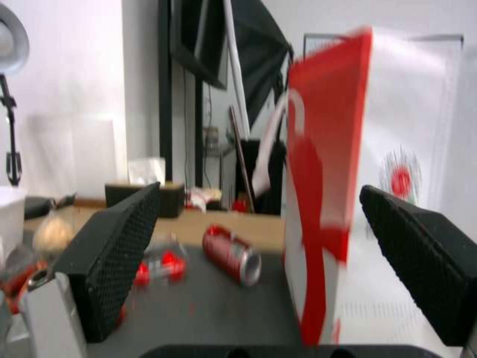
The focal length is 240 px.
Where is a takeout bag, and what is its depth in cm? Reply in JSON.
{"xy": [327, 198], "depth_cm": 23.8}
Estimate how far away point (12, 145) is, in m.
0.77
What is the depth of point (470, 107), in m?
0.20
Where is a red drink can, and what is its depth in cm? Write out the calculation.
Position in the image: (231, 253)
Endpoints: (204, 233), (259, 276)
Size in pixels = √((259 − 204)² + (276 − 233)²) = 70 px
Physical size ≈ 14.6 cm
Depth = focal length × physical size ÷ size in pixels = 240 × 14.6 ÷ 70 = 50.1 cm
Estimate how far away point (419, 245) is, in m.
0.08
